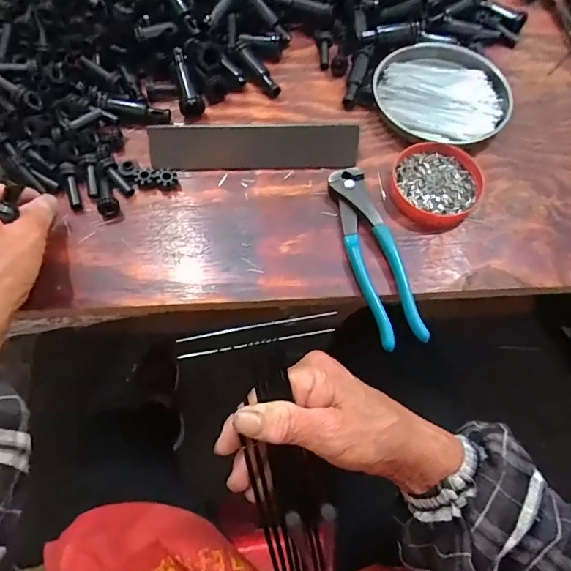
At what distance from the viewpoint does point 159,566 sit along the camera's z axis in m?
0.428

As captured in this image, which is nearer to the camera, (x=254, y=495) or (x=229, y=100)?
(x=254, y=495)

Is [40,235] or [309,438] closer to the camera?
[309,438]

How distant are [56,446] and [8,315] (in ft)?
3.051

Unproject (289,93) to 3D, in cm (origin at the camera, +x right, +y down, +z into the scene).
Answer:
(0.4, -20.1, 46.2)

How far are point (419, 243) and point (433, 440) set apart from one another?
6.70 inches

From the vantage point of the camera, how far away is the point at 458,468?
0.279 m

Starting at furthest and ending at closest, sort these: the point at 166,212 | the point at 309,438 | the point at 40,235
the point at 166,212 > the point at 40,235 > the point at 309,438

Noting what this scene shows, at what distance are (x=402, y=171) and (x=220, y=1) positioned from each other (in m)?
0.270

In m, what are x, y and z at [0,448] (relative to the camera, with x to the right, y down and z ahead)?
(-0.164, 0.094, 0.255)

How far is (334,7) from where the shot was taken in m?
0.473

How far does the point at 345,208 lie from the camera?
0.393 metres

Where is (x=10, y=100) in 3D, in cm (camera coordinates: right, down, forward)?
(-25.0, -16.8, 40.2)

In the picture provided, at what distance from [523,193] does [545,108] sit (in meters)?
0.149

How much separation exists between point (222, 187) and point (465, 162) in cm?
22.8

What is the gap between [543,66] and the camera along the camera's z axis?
511mm

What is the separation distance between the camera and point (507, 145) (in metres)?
0.437

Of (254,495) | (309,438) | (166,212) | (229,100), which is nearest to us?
(309,438)

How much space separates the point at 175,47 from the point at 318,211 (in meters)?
0.229

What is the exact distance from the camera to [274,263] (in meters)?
0.379

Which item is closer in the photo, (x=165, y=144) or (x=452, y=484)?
(x=452, y=484)

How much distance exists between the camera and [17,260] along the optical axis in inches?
11.98

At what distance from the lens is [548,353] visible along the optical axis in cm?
99.6
